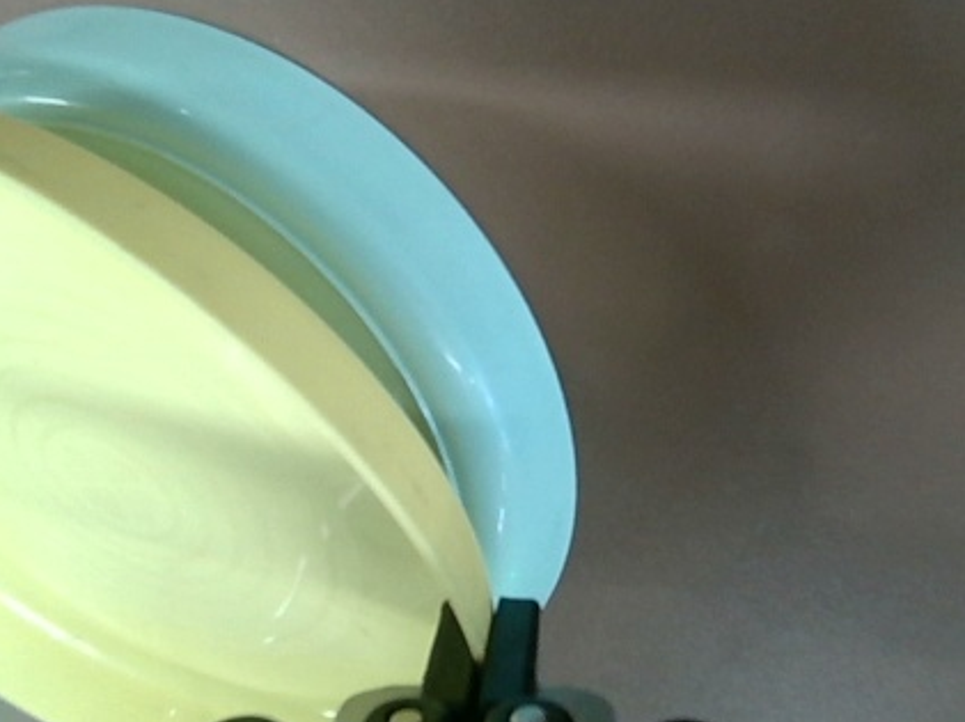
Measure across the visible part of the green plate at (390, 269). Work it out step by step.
Real span: about 13.5 cm
Opposite edges: (51, 12), (576, 484)
Span in pixels = sqrt((576 - 51)^2 + (484 - 12)^2) = 706 px
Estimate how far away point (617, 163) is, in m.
0.15
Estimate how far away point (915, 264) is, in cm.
13.7
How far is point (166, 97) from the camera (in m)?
0.15
